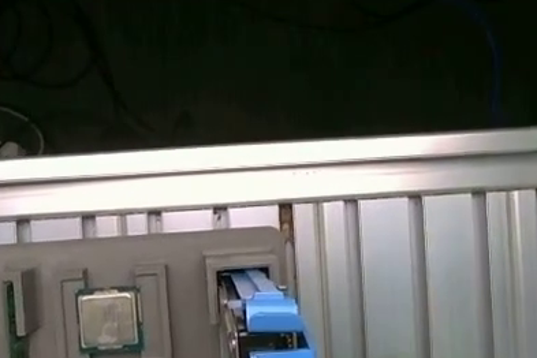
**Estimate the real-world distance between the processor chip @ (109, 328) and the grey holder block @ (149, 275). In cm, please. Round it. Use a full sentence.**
The segment joining the processor chip @ (109, 328) and the grey holder block @ (149, 275) has a length of 4 centimeters.

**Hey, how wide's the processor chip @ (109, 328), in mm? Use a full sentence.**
In reality, the processor chip @ (109, 328) is 35 millimeters wide.

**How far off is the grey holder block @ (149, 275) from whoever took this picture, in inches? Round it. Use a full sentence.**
In this image, the depth of the grey holder block @ (149, 275) is roughly 12 inches.

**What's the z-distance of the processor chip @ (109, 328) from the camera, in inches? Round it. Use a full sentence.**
Relative to the camera, the processor chip @ (109, 328) sits at a depth of 12 inches.

